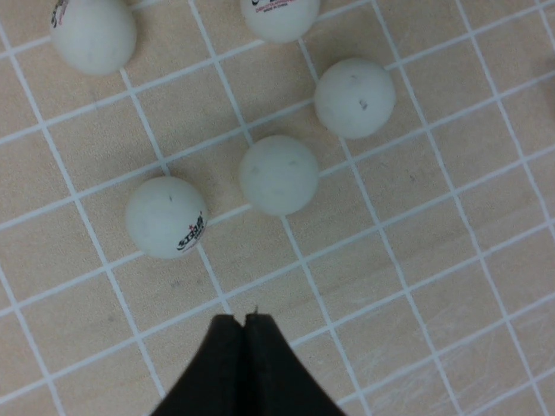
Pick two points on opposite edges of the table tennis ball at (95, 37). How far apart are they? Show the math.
True size ~ 3.8 cm
Edge pixels: (51, 37), (136, 37)
Size in pixels = 136 - 51 = 85 px
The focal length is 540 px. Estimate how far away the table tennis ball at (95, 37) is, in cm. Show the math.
Distance from the camera = focal length * true size / size in pixels = 540 * 3.8 / 85 = 24.1 cm
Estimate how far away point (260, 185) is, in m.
0.254
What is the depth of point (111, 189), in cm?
27.8
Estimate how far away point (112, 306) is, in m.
0.276
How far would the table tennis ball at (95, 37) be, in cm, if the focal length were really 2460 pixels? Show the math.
Distance from the camera = focal length * true size / size in pixels = 2460 * 3.8 / 85 = 110.0 cm
